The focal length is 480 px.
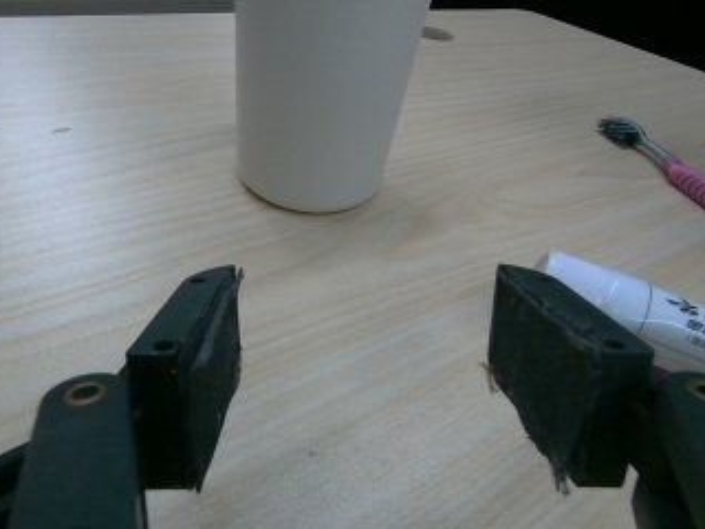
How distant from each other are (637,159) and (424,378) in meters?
0.256

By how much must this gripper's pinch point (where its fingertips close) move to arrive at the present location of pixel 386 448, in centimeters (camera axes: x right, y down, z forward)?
(0.5, 4.2, 1.4)

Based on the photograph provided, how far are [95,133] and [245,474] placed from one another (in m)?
0.193

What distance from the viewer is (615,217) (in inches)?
9.87

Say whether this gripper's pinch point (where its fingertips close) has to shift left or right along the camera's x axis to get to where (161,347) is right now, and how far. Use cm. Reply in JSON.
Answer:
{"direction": "left", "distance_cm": 3.2}

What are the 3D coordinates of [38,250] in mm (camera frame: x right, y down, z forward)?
(-110, -5, 161)

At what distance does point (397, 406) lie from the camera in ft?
0.452

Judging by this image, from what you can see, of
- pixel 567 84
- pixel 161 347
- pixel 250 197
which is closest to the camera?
pixel 161 347

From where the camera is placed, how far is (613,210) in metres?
0.256

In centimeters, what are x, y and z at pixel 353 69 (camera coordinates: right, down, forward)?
(0.0, -6.7, 16.5)

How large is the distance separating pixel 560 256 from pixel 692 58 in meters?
1.148

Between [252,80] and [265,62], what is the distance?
1.1 centimetres

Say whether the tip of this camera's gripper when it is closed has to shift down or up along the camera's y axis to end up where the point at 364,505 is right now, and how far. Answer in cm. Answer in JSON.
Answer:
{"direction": "down", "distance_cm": 5.1}

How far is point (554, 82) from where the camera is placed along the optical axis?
1.375 ft

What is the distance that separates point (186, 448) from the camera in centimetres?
6.8

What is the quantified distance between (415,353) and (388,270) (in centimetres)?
3.9

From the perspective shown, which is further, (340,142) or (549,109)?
(549,109)

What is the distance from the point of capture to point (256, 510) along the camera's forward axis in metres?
0.108

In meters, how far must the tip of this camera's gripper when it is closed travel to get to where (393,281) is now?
0.066

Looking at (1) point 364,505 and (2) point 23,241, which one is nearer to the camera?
(1) point 364,505

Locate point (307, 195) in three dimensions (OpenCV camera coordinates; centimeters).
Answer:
(-1.9, -2.9, 19.8)

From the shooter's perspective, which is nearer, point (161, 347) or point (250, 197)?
point (161, 347)

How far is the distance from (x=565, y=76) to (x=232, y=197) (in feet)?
1.200

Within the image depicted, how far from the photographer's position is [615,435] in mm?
71

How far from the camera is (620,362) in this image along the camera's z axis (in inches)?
2.66

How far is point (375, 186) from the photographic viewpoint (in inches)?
8.43

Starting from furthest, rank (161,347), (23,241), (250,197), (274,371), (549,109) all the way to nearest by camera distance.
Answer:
(549,109) > (250,197) > (23,241) > (274,371) > (161,347)
